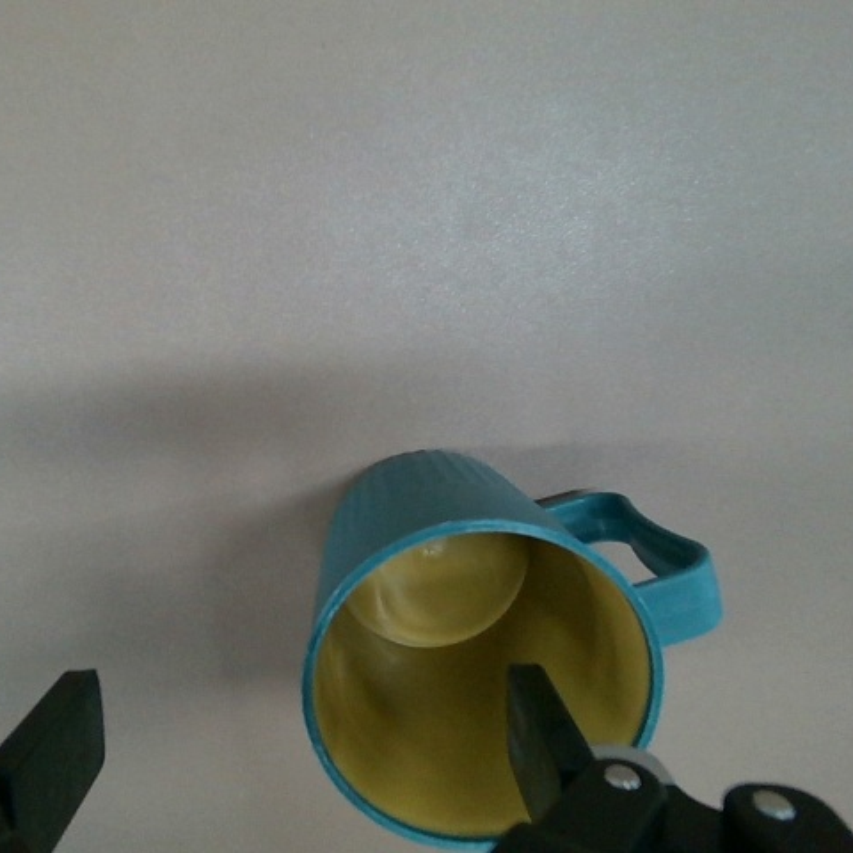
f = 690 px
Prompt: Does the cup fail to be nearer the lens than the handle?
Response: yes

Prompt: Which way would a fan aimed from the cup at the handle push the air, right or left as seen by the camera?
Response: right

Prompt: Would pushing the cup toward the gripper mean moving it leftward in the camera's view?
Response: yes

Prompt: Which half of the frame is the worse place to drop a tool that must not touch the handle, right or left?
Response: right

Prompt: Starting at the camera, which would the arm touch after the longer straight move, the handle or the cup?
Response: the cup

